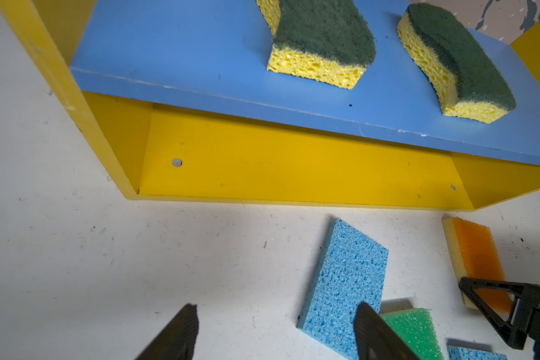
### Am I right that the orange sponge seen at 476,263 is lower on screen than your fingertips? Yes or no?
No.

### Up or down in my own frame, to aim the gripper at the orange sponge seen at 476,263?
Down.

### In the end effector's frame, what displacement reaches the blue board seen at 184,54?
4.7 centimetres left; 9.5 centimetres up; 7.4 centimetres forward.

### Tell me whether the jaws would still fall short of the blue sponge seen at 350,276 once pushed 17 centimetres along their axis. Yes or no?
No.

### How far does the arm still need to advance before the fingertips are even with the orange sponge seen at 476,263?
16.1 centimetres.

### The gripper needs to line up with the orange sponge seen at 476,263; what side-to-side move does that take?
28.3 centimetres right.

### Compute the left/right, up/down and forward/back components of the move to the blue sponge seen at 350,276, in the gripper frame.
8.4 centimetres right; 10.0 centimetres down; 10.9 centimetres forward.

